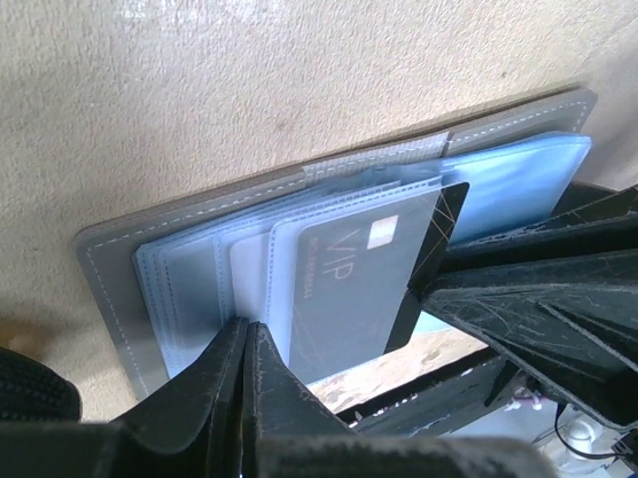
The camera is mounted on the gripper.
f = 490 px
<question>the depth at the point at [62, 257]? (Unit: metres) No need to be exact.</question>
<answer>0.11 m.</answer>
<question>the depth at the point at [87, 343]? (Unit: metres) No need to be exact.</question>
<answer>0.13 m.</answer>
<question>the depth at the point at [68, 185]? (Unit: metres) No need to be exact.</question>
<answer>0.10 m.</answer>
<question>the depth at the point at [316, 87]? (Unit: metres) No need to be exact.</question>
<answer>0.11 m.</answer>
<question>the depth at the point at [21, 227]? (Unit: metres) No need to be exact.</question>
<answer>0.10 m.</answer>
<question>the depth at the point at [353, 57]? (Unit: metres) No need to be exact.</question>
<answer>0.11 m.</answer>
